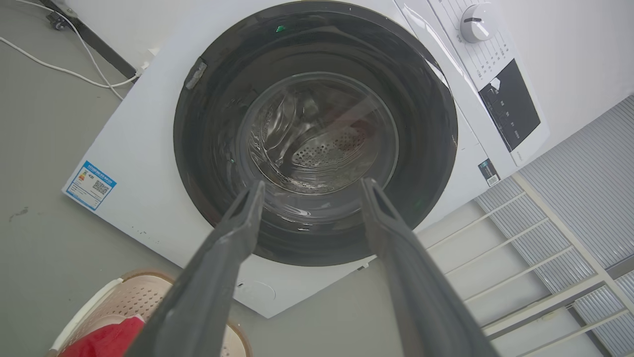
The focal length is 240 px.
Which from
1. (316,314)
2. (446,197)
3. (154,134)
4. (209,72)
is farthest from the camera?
(316,314)

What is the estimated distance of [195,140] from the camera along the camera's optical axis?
0.413 metres

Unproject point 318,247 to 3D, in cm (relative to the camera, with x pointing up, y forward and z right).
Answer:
(-16.3, 52.6, 0.6)

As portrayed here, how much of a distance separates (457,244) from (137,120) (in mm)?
1917

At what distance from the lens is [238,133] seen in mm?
452

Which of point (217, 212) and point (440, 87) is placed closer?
point (440, 87)

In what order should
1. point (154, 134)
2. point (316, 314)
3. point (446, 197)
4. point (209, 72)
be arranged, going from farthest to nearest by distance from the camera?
point (316, 314) > point (446, 197) > point (154, 134) > point (209, 72)

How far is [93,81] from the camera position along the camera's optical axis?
784 mm

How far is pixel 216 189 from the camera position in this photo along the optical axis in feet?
1.533

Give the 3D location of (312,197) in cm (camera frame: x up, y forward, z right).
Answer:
(-6.0, 56.8, -0.6)

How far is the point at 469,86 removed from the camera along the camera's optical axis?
41.9 centimetres

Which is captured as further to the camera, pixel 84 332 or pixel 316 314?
pixel 316 314

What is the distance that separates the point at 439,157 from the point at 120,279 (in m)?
0.568

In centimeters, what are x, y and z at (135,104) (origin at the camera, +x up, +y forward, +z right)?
(11.5, 41.0, -30.9)

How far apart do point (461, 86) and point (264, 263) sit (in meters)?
0.560

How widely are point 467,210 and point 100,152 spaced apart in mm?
1853

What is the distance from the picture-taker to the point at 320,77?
406mm

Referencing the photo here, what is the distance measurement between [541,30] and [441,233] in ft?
4.358

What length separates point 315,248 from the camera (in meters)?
0.527

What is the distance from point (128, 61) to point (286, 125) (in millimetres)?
844

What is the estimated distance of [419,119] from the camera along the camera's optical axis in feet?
1.339

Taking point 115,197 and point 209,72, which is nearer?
point 209,72

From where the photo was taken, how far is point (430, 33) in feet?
1.243
